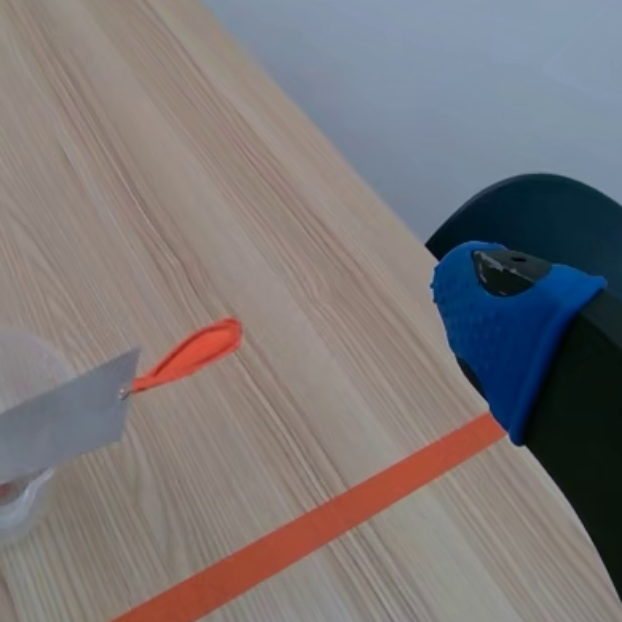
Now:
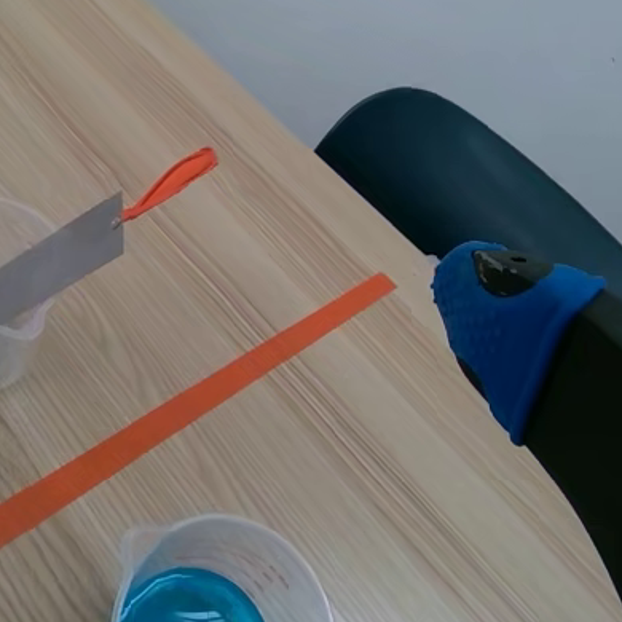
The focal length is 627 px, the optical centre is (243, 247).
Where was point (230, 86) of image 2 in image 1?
[335, 165]
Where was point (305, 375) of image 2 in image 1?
[375, 550]
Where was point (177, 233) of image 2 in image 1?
[246, 349]
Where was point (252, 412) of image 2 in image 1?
[300, 597]
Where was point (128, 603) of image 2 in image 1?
out of view
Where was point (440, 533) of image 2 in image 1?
out of view
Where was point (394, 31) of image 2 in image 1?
[545, 88]
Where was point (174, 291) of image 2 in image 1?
[230, 424]
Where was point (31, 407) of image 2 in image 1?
[38, 566]
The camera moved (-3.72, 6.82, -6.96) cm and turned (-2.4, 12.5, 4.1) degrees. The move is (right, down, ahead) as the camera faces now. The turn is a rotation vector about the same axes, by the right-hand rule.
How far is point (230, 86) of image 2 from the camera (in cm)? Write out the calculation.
Same point in image 1: (335, 165)
Lens distortion: small
Corrected for the turn = (335, 165) rotated by (2.4, -12.5, -4.1) degrees = (191, 137)
Shift in y = 137 - 86 = 51 px
Pixels from centre = 137 - 247 = -110 px
Depth = (focal length * move down - pixels from centre * move ahead) / shift = (627 * 6.82 - (-110) * (-6.96)) / 51 = (4276.14 - 765.6) / 51 = 3510.54 / 51 = 68.8 cm
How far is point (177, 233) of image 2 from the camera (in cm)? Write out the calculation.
Same point in image 1: (246, 349)
Lens distortion: small
Corrected for the turn = (246, 349) rotated by (2.4, -12.5, -4.1) degrees = (114, 329)
Shift in y = 329 - 233 = 96 px
Pixels from centre = 329 - 247 = 82 px
Depth = (focal length * move down - pixels from centre * move ahead) / shift = (627 * 6.82 - 82 * (-6.96)) / 96 = (4276.14 - (-570.72)) / 96 = 4846.86 / 96 = 50.5 cm
